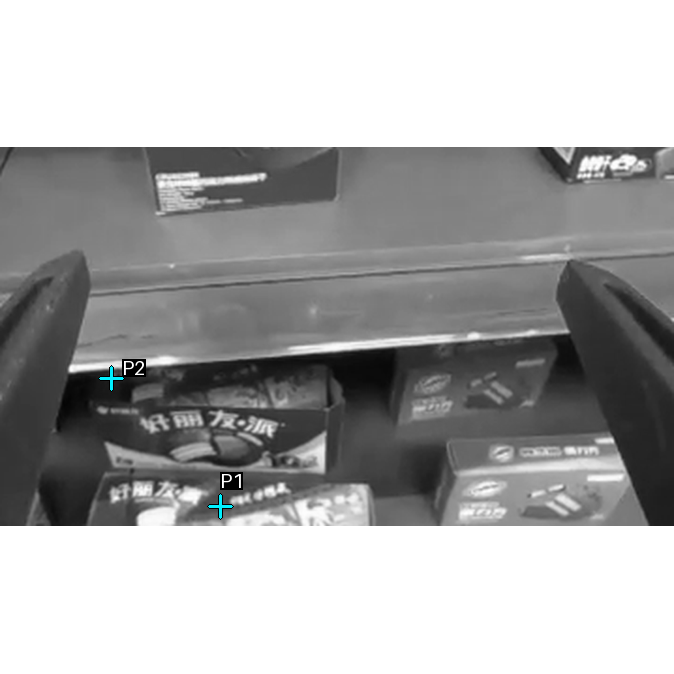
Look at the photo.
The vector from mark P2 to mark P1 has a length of 18.7 centimeters.
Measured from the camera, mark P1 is 50.7 centimeters away.
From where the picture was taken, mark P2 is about 59.8 centimeters away.
